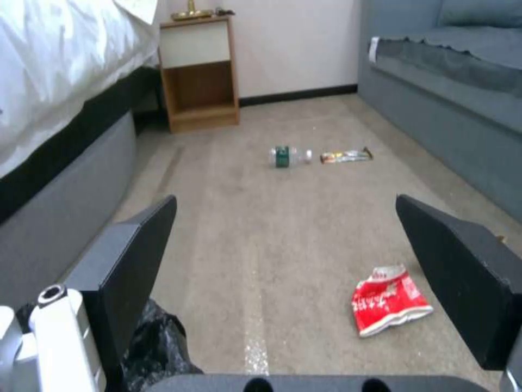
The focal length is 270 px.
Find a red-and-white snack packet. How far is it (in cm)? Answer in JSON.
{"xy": [386, 300], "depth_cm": 54.7}
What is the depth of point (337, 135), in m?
1.294
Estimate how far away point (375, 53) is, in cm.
138.6
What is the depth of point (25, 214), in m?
0.600
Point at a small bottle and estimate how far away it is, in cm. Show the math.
Position in the image: (283, 155)
Edges: (269, 156), (311, 156)
Apparent span = 311 - 269 = 42 px
Real span ≈ 17.2 cm
Distance = focal length × real span / apparent span = 270 × 17.2 / 42 = 110.6 cm
